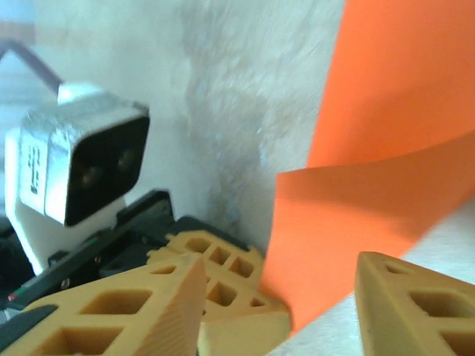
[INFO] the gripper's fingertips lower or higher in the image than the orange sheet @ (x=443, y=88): Lower.
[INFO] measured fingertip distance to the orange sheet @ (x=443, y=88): 71 millimetres.
